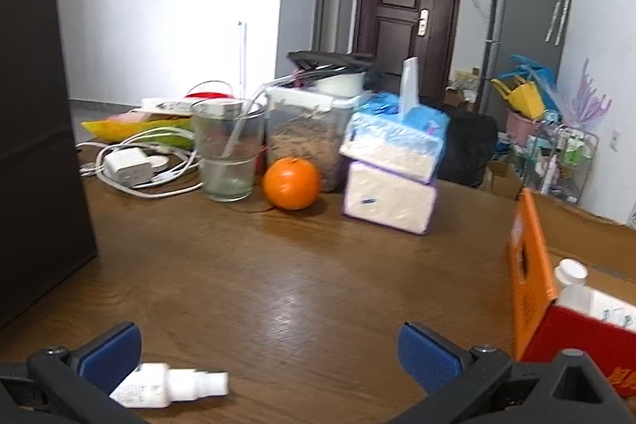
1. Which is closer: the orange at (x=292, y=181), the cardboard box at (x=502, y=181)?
the orange
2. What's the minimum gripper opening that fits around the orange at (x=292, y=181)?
approx. 0.06m
